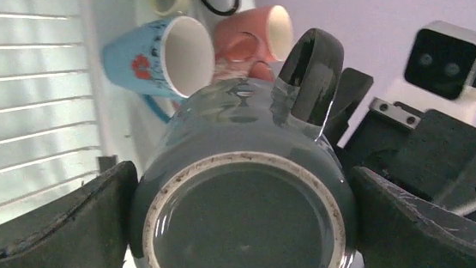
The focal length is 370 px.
Question: I need the width of the blue mug at [159, 63]. Reply in plain English.
Answer: The span of the blue mug at [159, 63] from edge to edge is 7.8 cm.

Question: Please report the distance between the lens and the blue mug at [159, 63]. Reply in plain English.
Answer: The range from the camera to the blue mug at [159, 63] is 34.5 cm.

Question: From the camera, how far is the dark grey mug at [244, 222]? Reply in plain English.
Answer: Relative to the camera, the dark grey mug at [244, 222] sits at a depth of 12.3 cm.

Question: how big is the blue mug at [159, 63] lengthwise
Reply in plain English.
Answer: Measured end to end, the blue mug at [159, 63] is approximately 11.9 cm.

